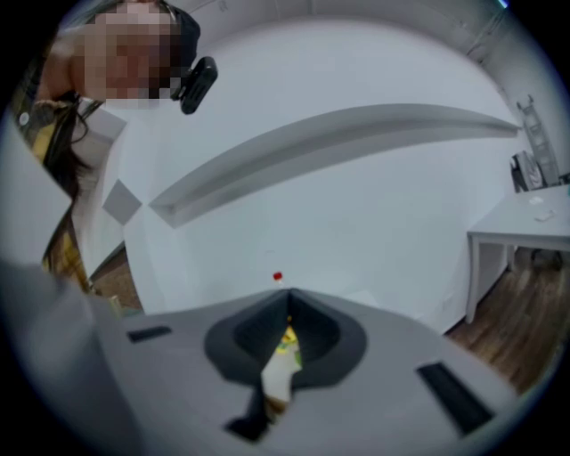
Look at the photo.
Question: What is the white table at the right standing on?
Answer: It is standing on the brown wood-look floor.

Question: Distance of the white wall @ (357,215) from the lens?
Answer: 54.0 cm

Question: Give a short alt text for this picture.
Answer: Fisheye gripper view of a white room

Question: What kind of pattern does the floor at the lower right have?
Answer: It has a brown wood-plank look.

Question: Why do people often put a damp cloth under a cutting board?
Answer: It keeps the board from sliding around while they chop.

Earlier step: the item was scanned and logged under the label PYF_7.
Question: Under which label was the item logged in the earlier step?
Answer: The item was logged under the label PYF_7.

